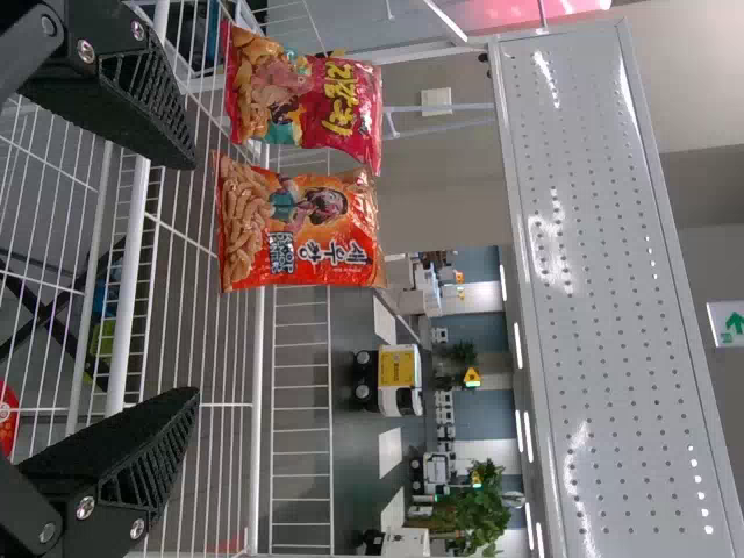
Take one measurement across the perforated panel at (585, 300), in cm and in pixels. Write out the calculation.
True size ≈ 19.7 cm
Edge pixels: (520, 310), (688, 285)
Size in pixels = √((688 − 520)² + (310 − 285)²) = 170 px
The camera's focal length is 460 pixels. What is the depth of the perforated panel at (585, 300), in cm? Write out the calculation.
Distance = focal length × true size ÷ size in pixels = 460 × 19.7 ÷ 170 = 53.3 cm
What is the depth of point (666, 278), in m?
0.540
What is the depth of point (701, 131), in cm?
155.4
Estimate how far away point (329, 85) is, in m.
0.594
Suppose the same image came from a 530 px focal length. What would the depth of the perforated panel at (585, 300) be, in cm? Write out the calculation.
Distance = focal length × true size ÷ size in pixels = 530 × 19.7 ÷ 170 = 61.4 cm
